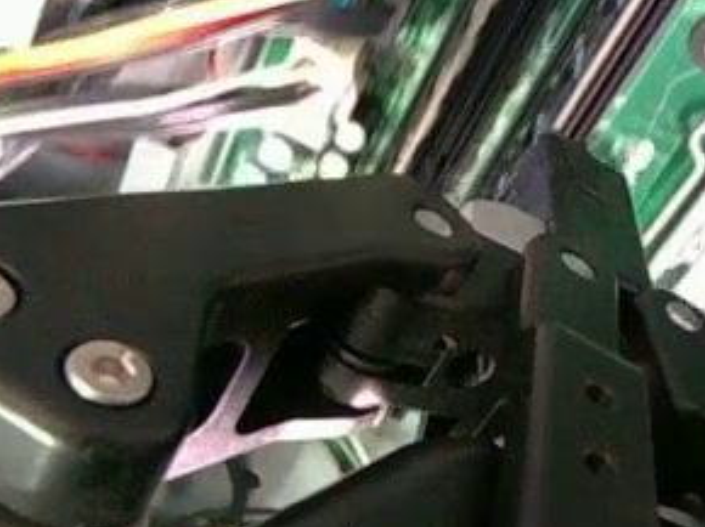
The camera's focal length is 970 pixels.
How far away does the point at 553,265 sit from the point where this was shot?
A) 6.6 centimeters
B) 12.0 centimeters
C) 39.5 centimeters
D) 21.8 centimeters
B)
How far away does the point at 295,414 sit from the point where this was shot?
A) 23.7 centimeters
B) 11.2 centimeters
B)
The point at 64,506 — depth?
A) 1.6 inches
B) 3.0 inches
B)
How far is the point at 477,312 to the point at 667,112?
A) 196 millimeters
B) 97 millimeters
B)
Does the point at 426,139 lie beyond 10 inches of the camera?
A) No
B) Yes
A)
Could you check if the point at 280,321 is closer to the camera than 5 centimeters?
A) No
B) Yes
A)
